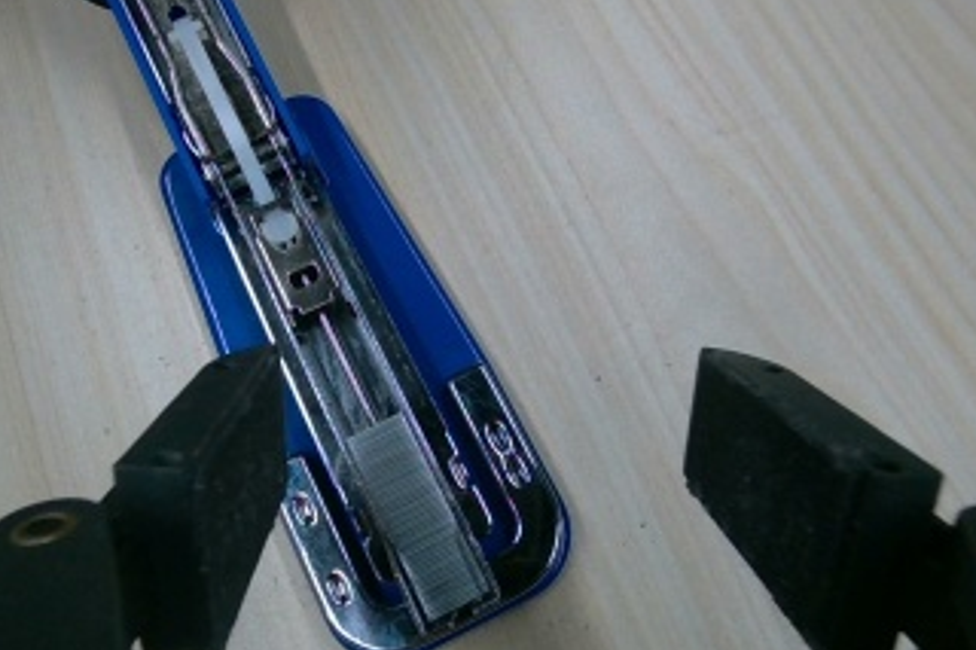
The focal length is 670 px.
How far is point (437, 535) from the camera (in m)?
0.125
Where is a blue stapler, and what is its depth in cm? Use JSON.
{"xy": [422, 511], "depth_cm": 12.6}
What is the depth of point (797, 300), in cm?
16.1
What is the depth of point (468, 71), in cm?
18.0
